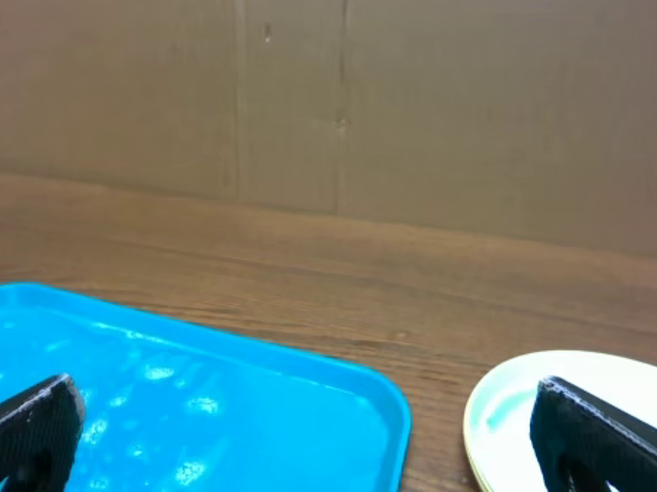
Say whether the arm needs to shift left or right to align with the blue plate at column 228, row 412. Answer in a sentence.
The lateral correction needed for the blue plate is to the left.
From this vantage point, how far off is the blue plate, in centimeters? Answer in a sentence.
The camera sees the blue plate at a depth of 33.1 cm.
